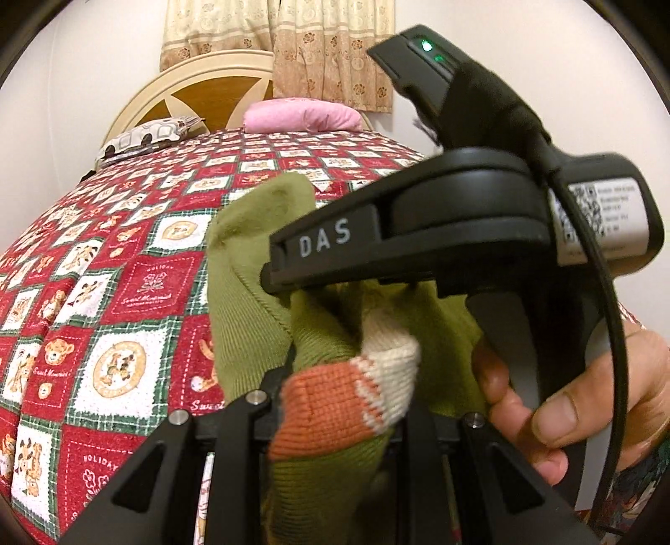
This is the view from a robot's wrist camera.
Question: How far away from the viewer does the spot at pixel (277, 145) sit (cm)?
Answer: 71.0 cm

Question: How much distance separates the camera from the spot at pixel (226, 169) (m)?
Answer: 0.475 m

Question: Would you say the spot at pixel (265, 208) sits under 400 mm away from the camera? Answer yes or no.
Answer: yes

